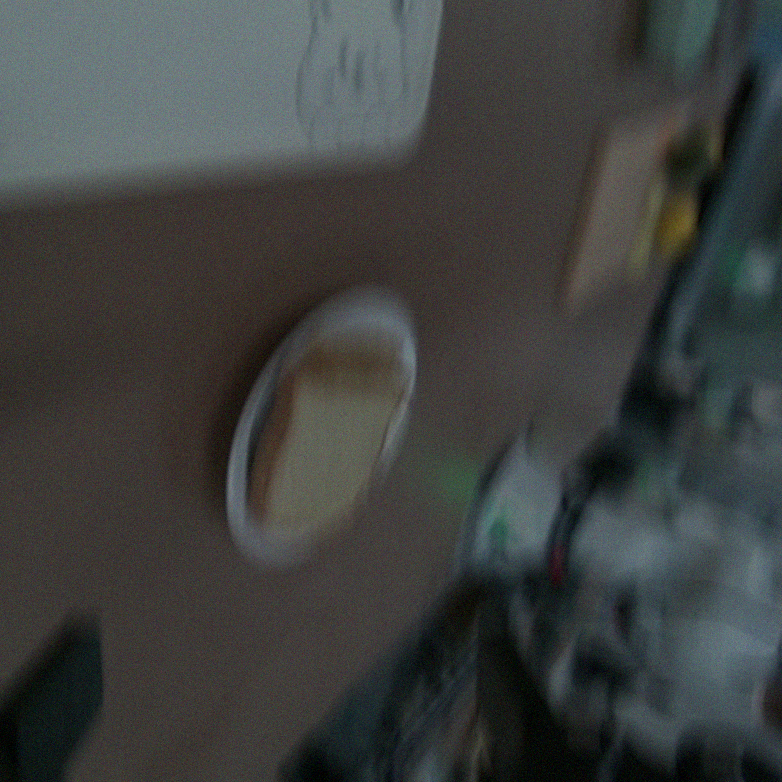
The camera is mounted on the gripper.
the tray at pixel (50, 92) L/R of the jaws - Left.
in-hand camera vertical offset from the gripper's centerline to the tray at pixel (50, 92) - 18.5 cm up.
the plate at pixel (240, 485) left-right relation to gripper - Left.
